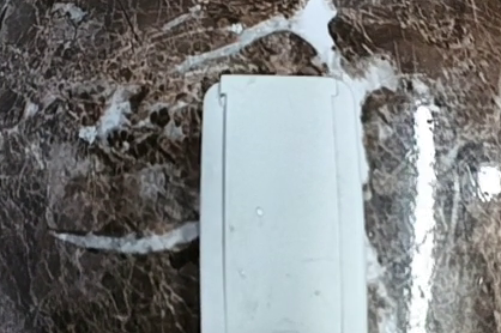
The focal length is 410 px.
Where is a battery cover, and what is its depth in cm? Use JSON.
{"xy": [281, 218], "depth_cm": 8.5}
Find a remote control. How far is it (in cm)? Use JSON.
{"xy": [281, 286], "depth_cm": 8.2}
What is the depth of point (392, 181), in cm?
10.9
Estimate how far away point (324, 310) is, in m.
0.08
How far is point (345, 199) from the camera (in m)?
0.09
